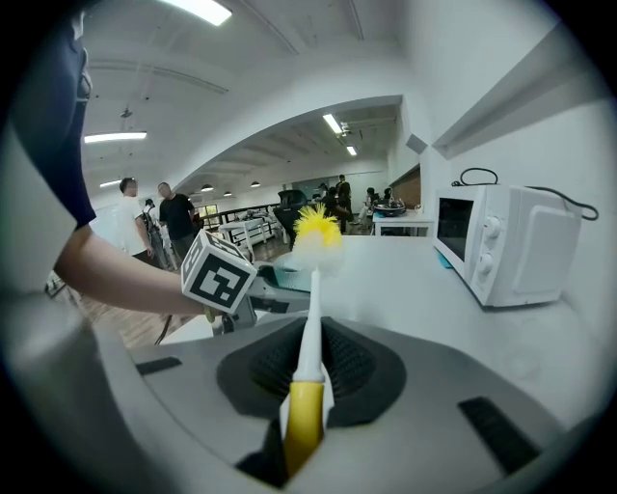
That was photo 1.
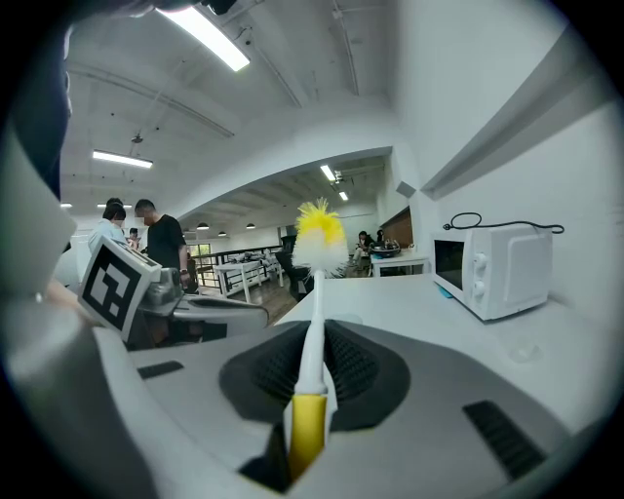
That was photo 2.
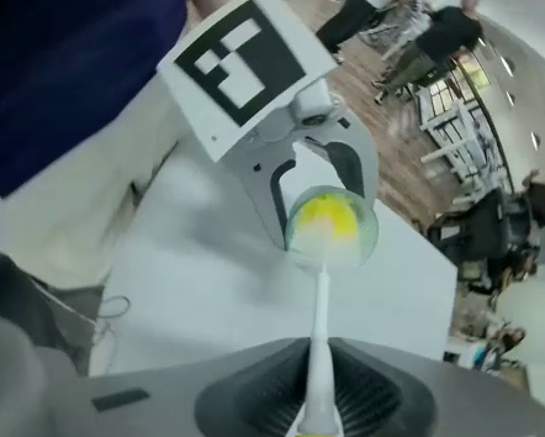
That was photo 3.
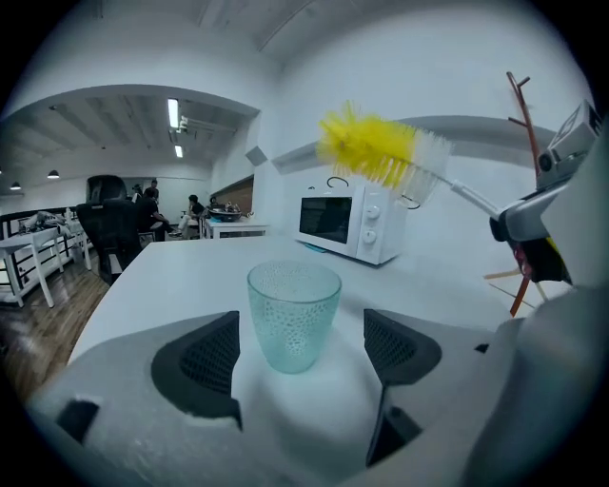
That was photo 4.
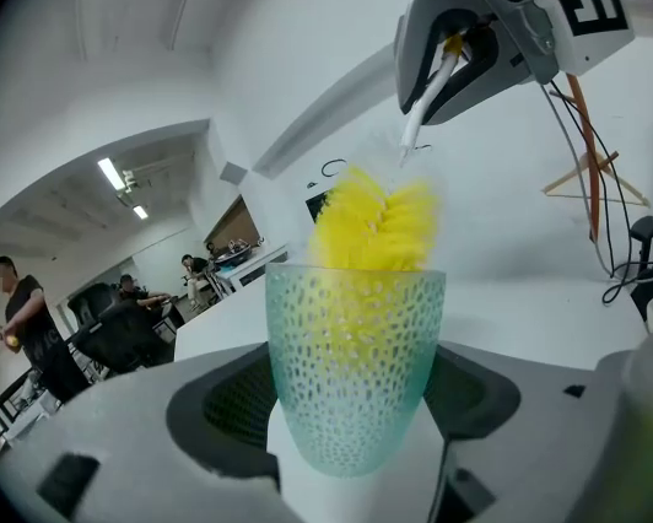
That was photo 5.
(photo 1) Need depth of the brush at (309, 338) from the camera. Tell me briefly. Roughly 0.09 metres from the viewpoint.
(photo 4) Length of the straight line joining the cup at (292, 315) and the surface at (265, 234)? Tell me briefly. About 1.42 metres apart.
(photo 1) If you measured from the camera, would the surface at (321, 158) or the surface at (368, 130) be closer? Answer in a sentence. The surface at (368, 130) is closest.
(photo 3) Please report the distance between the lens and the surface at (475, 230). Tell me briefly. Roughly 0.78 metres from the viewpoint.
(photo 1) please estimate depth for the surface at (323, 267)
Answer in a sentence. It's about 0.15 metres away.
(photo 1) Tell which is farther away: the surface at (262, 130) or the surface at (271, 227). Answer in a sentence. It would be the surface at (271, 227).
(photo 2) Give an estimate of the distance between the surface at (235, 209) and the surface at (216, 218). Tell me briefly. Best guess: 1.00 metres.
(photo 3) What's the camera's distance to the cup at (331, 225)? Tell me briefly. 0.15 metres from the camera.
